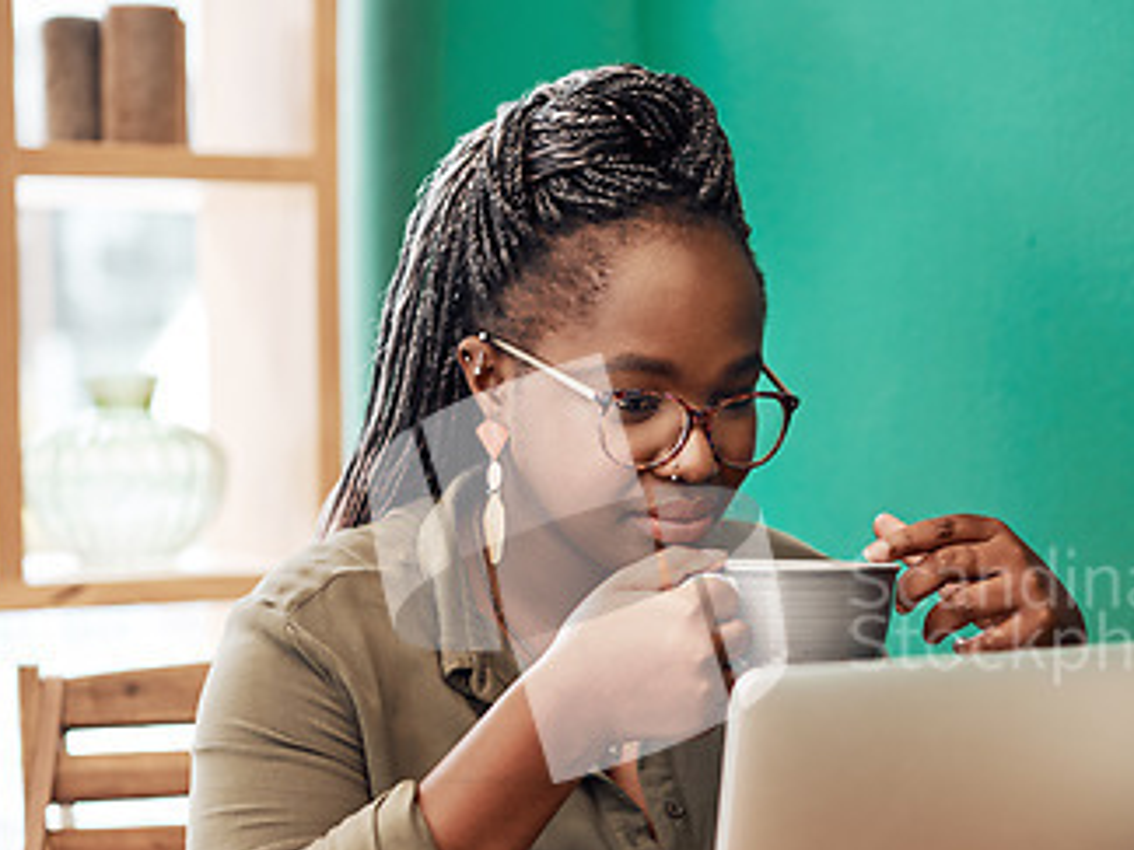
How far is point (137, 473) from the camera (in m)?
2.428
